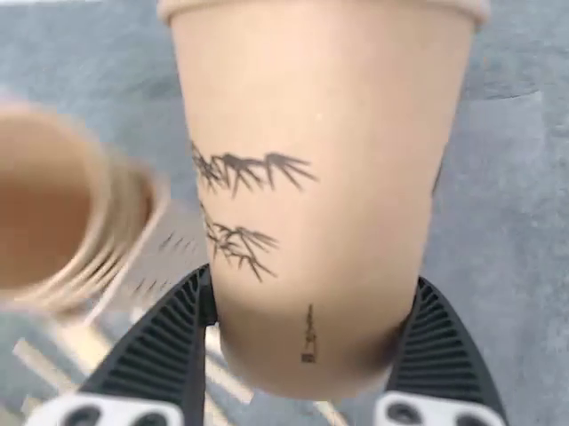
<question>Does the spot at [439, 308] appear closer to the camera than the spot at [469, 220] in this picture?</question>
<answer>yes</answer>
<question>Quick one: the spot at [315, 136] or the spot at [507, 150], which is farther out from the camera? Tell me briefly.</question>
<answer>Farther: the spot at [507, 150]</answer>
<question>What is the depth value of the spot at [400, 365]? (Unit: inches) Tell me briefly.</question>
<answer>The spot at [400, 365] sits about 3.5 inches away.</answer>
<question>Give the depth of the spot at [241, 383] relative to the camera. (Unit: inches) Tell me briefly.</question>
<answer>Roughly 11.7 inches from the viewpoint.</answer>
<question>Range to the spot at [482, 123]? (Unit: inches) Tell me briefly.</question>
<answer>Somewhere near 13.1 inches.</answer>
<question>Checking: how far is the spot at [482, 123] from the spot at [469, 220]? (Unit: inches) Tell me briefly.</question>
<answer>They're about 3.3 inches apart.</answer>
